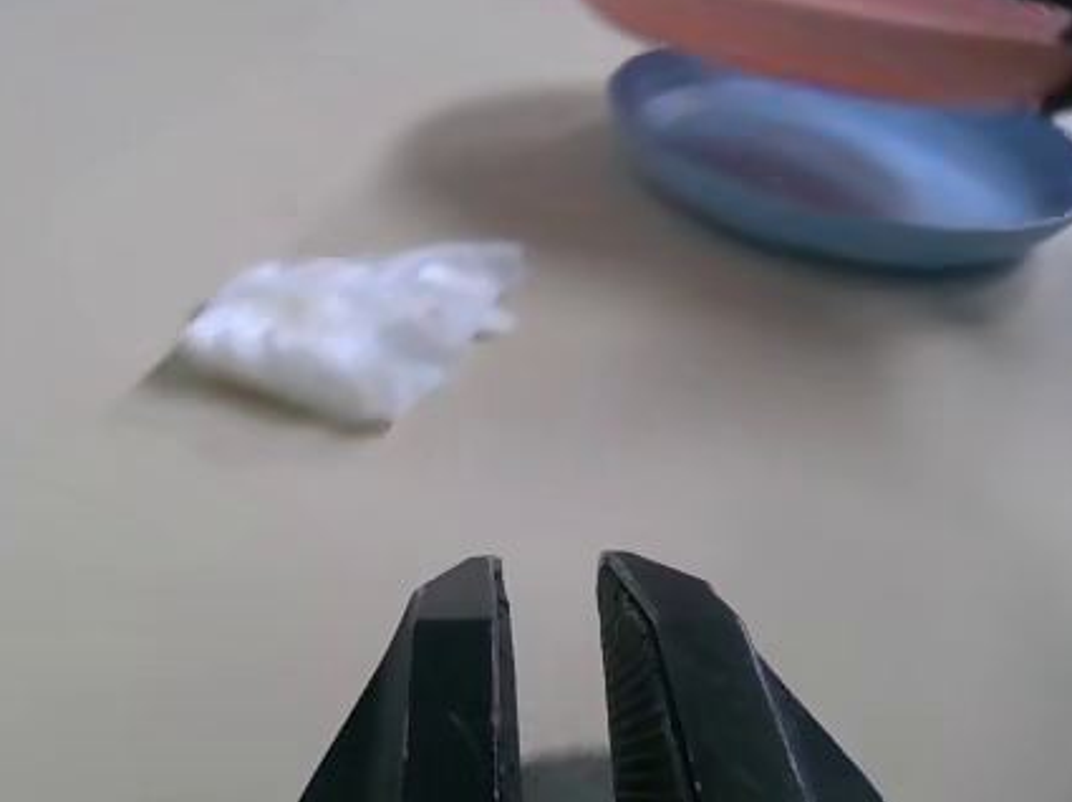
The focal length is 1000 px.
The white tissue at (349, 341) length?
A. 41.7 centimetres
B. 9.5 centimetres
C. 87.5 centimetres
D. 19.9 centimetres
B
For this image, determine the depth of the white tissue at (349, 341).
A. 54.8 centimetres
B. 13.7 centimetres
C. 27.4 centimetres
C
